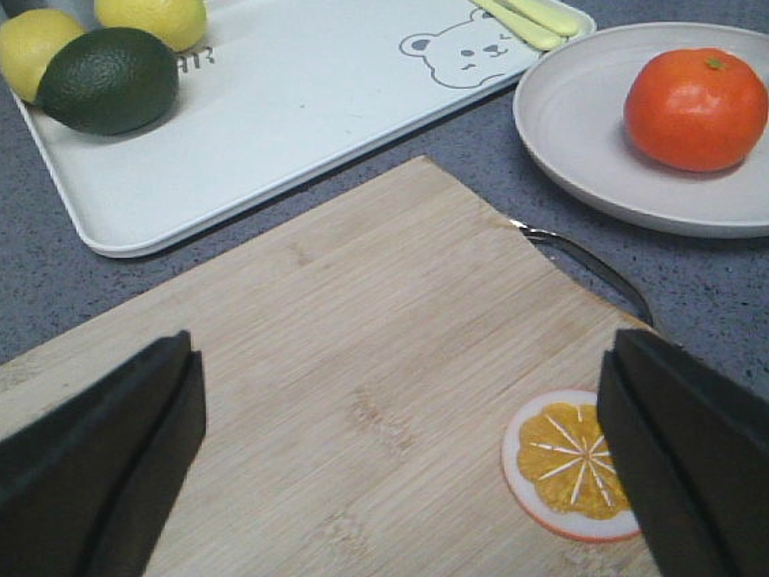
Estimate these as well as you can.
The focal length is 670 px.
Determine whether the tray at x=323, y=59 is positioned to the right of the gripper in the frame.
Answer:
Nope.
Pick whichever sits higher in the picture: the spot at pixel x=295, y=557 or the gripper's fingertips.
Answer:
The gripper's fingertips.
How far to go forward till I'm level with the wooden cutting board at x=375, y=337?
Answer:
16 centimetres.
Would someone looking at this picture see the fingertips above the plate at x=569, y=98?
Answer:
Nope.
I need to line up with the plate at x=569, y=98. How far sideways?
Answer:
Right by 12 centimetres.
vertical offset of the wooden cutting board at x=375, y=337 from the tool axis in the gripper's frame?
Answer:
Down by 8 centimetres.
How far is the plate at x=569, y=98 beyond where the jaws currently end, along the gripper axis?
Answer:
34 centimetres.
